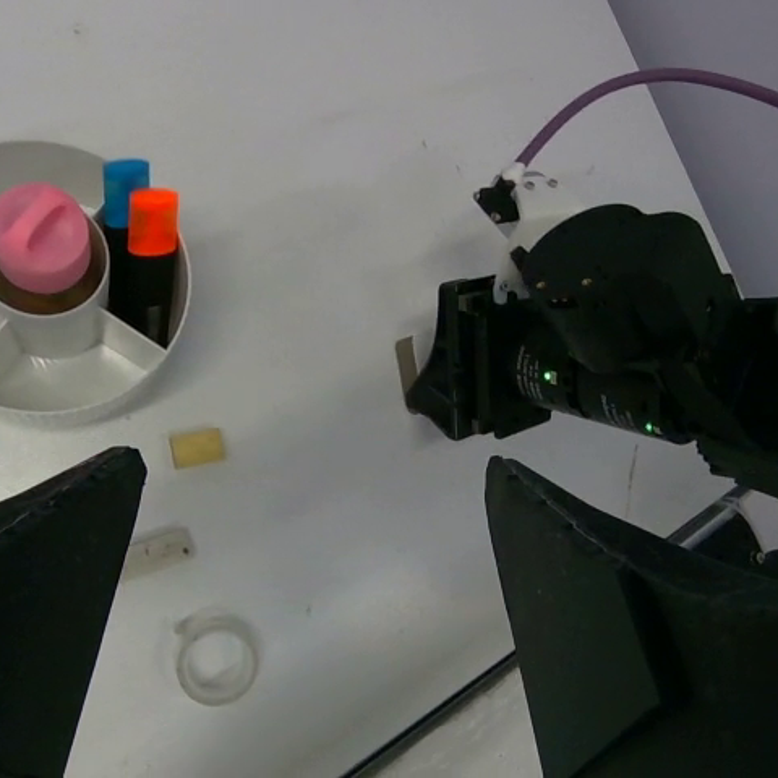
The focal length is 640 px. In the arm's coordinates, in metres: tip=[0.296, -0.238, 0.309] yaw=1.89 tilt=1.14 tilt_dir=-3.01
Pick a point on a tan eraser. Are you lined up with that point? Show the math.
Tan eraser: pixel (200, 446)
Where the gripper would land, going straight down: (161, 512)
Error right in the picture ≈ 0.020 m
Error up in the picture ≈ 0.043 m
Picture right, in the arm's axes = (cos(yaw), sin(yaw)) = (cos(1.89), sin(1.89)) = (-0.314, 0.949)
Picture up, in the arm's axes = (-sin(yaw), cos(yaw)) = (-0.949, -0.314)
Move = error right × picture right + error up × picture up = 0.020 × (-0.314, 0.949) + 0.043 × (-0.949, -0.314) = (-0.047, 0.005) m
Goal = tip + move = (0.296, -0.238) + (-0.047, 0.005) = (0.249, -0.233) m
Length of the move = √((-0.047)² + 0.005²) = 0.047 m
Lined up (within 0.02 m)? 0.047 ≥ 0.02, so no
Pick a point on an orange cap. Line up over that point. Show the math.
Orange cap: pixel (153, 206)
Where the gripper would land, going straight down: (161, 512)
Error right in the picture ≈ -0.028 m
Error up in the picture ≈ 0.150 m
Picture right, in the arm's axes = (cos(yaw), sin(yaw)) = (cos(1.89), sin(1.89)) = (-0.314, 0.949)
Picture up, in the arm's axes = (-sin(yaw), cos(yaw)) = (-0.949, -0.314)
Move = error right × picture right + error up × picture up = -0.028 × (-0.314, 0.949) + 0.150 × (-0.949, -0.314) = (-0.134, -0.074) m
Goal = tip + move = (0.296, -0.238) + (-0.134, -0.074) = (0.162, -0.312) m
Length of the move = √((-0.134)² + (-0.074)²) = 0.153 m
Lined up before moving (within 0.02 m)? 0.153 ≥ 0.02, so no
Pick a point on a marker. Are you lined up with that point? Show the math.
Marker: pixel (153, 239)
Where the gripper would land, going straight down: (161, 512)
Error right in the picture ≈ -0.027 m
Error up in the picture ≈ 0.139 m
Picture right, in the arm's axes = (cos(yaw), sin(yaw)) = (cos(1.89), sin(1.89)) = (-0.314, 0.949)
Picture up, in the arm's axes = (-sin(yaw), cos(yaw)) = (-0.949, -0.314)
Move = error right × picture right + error up × picture up = -0.027 × (-0.314, 0.949) + 0.139 × (-0.949, -0.314) = (-0.123, -0.069) m
Goal = tip + move = (0.296, -0.238) + (-0.123, -0.069) = (0.173, -0.307) m
Length of the move = √((-0.123)² + (-0.069)²) = 0.141 m
Lined up (within 0.02 m)? 0.141 ≥ 0.02, so no
